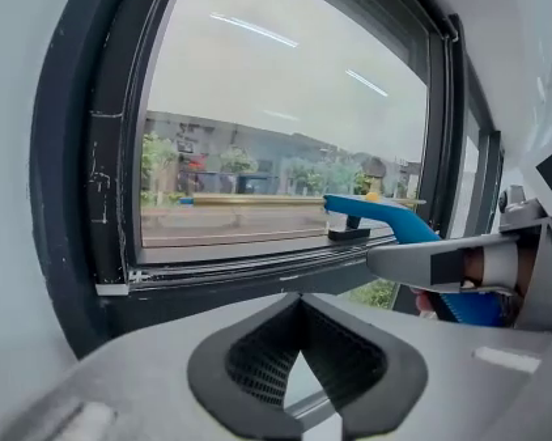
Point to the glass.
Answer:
[267,104]

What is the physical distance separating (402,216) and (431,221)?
0.576 metres

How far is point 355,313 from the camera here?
83mm

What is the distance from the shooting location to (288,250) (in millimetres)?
334

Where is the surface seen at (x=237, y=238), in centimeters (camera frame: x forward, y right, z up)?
(33.7, -6.6, -3.2)

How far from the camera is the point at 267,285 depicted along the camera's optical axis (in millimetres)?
302

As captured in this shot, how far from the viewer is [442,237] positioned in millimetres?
545

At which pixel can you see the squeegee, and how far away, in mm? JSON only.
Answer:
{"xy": [378, 213], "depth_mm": 152}

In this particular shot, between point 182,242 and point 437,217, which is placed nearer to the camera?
point 182,242

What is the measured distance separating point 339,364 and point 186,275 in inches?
8.35

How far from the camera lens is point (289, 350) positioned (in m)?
0.099

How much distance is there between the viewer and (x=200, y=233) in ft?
1.029

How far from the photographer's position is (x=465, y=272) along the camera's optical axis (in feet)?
0.280

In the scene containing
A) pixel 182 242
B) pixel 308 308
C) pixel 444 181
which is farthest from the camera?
pixel 444 181

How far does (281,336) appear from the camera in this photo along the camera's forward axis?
0.302ft

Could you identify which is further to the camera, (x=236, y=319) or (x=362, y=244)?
(x=362, y=244)

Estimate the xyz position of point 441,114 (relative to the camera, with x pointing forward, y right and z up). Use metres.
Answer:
(0.462, 0.543, 0.342)

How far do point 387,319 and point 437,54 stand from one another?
0.875 m

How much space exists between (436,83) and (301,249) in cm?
72.6
